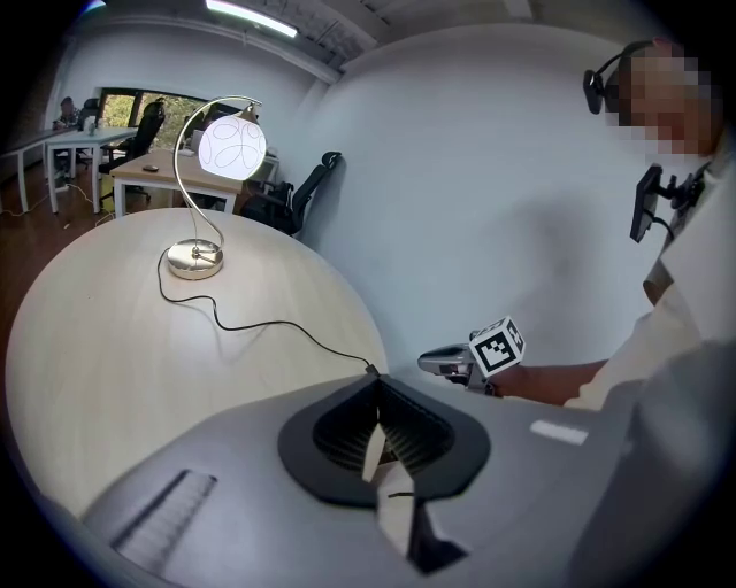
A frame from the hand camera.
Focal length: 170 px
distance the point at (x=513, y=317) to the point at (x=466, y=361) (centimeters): 44.9
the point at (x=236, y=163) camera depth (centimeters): 22.2
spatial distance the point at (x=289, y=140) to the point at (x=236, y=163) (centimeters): 371.1
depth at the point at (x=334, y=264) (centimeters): 132.6
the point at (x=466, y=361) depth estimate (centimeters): 27.6
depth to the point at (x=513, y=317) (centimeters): 53.9
